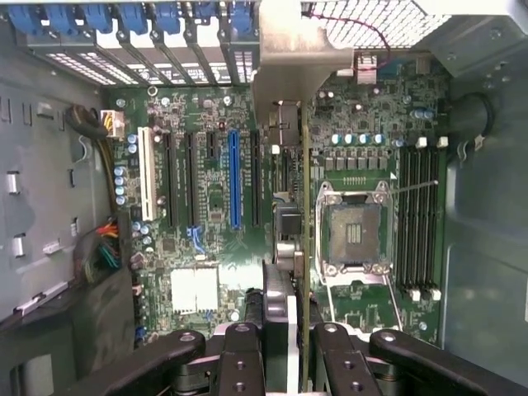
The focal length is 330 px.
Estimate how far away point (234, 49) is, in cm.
20.7
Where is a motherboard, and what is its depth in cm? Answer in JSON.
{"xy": [202, 179], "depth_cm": 31.2}
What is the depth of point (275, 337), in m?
0.109
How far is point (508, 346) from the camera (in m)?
0.237
